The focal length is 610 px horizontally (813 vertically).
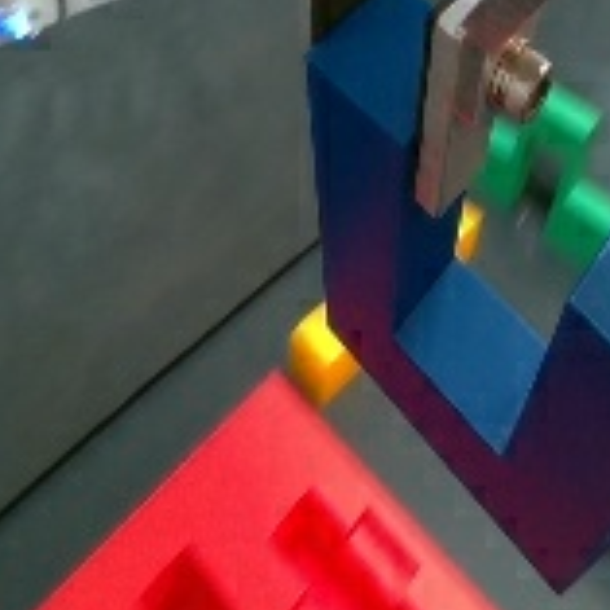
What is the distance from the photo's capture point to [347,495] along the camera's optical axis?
376mm

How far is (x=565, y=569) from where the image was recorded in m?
0.171

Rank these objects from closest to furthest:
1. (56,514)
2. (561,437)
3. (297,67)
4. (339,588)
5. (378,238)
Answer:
(561,437), (378,238), (339,588), (56,514), (297,67)

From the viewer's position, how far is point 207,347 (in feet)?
1.635

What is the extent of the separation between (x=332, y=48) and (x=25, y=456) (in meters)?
0.362

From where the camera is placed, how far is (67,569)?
0.402 metres

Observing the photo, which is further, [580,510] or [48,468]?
[48,468]

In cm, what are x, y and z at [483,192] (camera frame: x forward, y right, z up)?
(62.2, 18.7, 8.9)

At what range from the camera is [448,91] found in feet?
0.354

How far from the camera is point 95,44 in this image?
1.471ft

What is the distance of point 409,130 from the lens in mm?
126

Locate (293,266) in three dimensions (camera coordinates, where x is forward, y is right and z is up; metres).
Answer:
(0.550, -0.010, 0.027)

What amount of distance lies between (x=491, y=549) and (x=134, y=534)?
234 mm

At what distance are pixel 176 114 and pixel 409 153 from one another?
386mm

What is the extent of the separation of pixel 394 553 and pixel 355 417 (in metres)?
0.113

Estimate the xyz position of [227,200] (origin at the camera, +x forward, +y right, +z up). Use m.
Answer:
(0.508, -0.064, 0.066)

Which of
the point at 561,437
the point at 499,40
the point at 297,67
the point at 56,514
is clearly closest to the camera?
the point at 499,40

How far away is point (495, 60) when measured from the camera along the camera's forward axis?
10.3 cm

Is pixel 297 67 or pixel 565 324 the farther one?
pixel 297 67

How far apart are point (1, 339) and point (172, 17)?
8.72 inches

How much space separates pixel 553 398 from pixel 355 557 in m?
0.261

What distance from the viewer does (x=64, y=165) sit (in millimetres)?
436

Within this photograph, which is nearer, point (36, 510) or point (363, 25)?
point (363, 25)
